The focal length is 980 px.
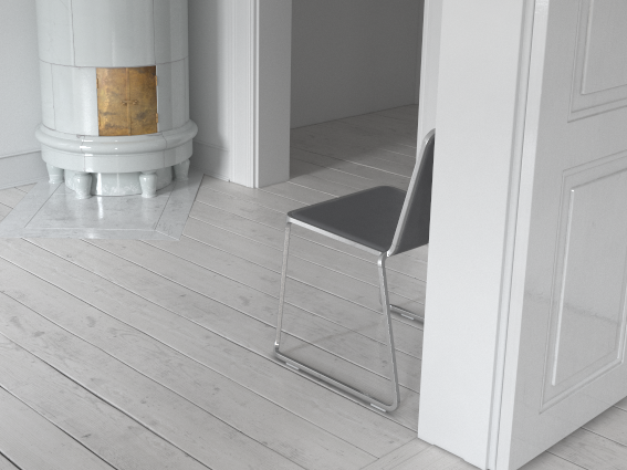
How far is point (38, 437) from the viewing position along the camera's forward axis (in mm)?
2578

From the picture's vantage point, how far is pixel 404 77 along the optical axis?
669 cm

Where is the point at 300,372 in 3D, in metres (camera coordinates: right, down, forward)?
(-0.04, 0.41, 2.97)

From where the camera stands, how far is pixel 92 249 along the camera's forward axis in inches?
154

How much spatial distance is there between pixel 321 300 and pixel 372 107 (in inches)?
128

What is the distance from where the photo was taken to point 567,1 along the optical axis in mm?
2105

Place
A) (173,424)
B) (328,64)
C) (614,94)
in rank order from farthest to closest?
(328,64), (173,424), (614,94)

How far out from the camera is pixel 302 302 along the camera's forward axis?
11.4 feet

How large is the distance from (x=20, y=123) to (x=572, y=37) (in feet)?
10.5

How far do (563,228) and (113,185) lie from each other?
272cm

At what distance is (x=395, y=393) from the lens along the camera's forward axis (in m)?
2.71

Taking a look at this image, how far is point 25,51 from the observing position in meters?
4.60

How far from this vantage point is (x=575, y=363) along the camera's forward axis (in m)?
2.55

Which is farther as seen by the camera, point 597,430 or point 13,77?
point 13,77

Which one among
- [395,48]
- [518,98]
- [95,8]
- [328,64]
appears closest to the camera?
[518,98]

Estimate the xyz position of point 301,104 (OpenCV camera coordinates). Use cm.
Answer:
(-8, -81, 603)

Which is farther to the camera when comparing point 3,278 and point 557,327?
point 3,278

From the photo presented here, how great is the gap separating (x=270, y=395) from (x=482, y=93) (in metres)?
1.10

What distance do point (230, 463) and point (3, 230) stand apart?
205 cm

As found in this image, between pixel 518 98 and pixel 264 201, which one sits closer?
pixel 518 98

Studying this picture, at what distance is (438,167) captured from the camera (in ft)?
7.80

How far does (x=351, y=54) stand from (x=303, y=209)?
3456 millimetres

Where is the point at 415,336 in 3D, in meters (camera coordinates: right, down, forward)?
(0.33, 0.33, 3.22)
